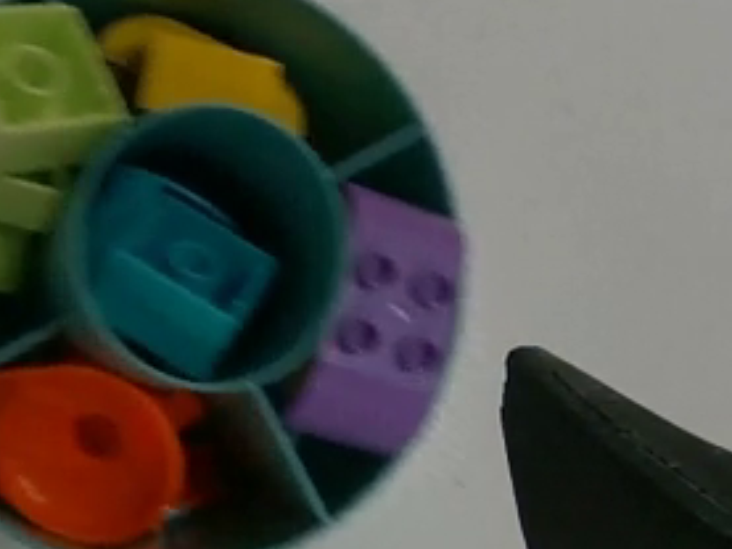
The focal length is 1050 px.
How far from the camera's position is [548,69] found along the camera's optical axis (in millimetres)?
406

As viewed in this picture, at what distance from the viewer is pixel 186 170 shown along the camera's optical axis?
257mm

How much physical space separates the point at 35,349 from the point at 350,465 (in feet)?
0.27

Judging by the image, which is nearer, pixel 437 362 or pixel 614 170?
pixel 437 362

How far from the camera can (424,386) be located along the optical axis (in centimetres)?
25.1

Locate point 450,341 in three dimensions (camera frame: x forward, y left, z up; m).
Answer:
(0.253, -0.019, -0.016)

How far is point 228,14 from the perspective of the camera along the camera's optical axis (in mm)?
276

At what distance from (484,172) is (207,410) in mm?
165

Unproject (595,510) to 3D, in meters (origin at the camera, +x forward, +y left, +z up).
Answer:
(0.114, -0.024, -0.025)

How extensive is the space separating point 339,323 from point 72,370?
0.06 meters

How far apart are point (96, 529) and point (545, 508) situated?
0.493 feet

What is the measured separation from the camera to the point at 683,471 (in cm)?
10.1

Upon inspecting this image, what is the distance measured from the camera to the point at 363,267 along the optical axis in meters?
0.24

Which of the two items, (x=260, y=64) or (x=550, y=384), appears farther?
(x=260, y=64)

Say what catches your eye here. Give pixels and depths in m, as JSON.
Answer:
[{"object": "purple brick", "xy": [384, 318], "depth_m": 0.247}, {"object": "teal brick", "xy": [183, 270], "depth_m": 0.231}]

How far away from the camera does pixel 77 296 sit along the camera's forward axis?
210 millimetres

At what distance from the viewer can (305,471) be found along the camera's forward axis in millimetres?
250

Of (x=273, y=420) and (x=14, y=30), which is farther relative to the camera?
(x=273, y=420)
